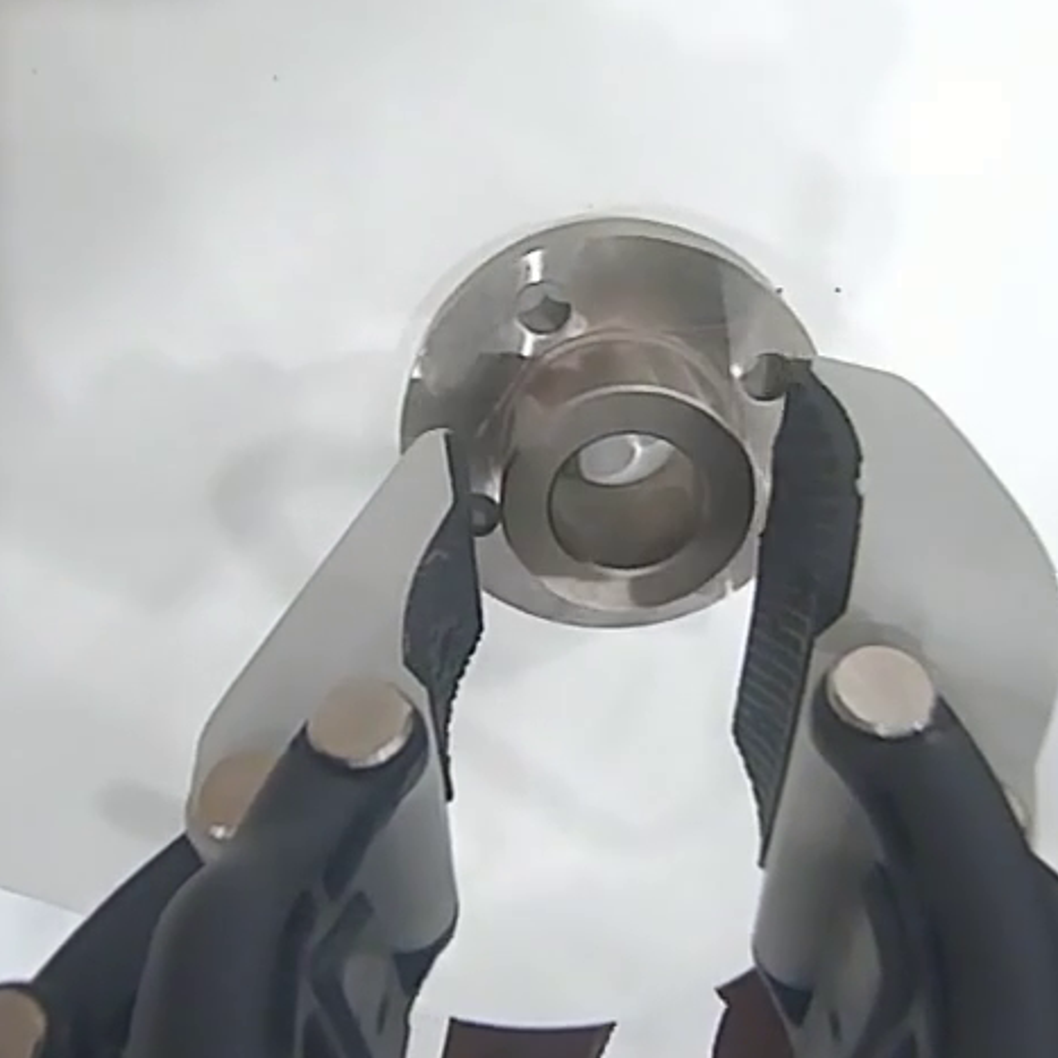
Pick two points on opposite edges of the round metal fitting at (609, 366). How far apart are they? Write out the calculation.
Physical size ≈ 4.8 cm
Edges: (542, 615), (649, 223)
Size in the image = sqrt((649 - 542)^2 + (615 - 223)^2) = 406 px
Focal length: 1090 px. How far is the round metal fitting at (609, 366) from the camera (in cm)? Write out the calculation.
Depth = focal length * physical size / size in the image = 1090 * 4.8 / 406 = 12.9 cm
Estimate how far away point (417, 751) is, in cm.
8.4
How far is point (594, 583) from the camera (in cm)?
11.9
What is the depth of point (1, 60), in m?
0.122
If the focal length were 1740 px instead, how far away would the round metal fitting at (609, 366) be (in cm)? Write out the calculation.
Depth = focal length * physical size / size in the image = 1740 * 4.8 / 406 = 20.6 cm
